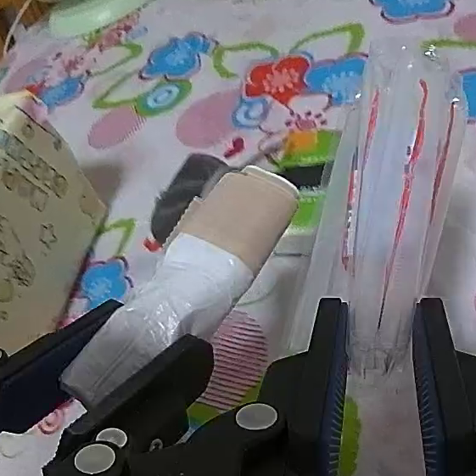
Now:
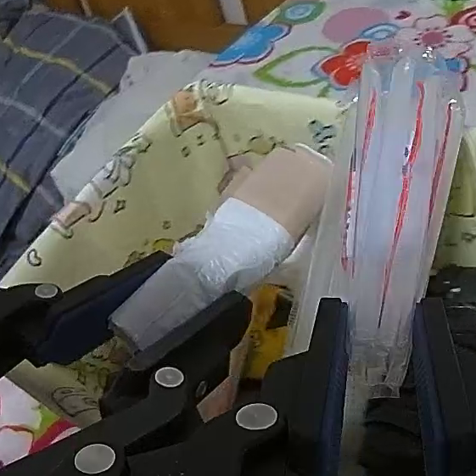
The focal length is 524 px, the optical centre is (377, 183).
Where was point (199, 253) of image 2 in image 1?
moved
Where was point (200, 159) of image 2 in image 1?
out of view
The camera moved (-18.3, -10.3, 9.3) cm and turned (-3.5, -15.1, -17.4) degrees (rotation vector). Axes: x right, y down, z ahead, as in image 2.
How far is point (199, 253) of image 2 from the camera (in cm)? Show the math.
Same point in image 1: it moved, so can't triangulate
Estimated depth ~ 15.6 cm
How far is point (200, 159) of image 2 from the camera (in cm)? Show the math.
Same point in image 1: out of view, so can't triangulate
Estimated depth ~ 24.5 cm
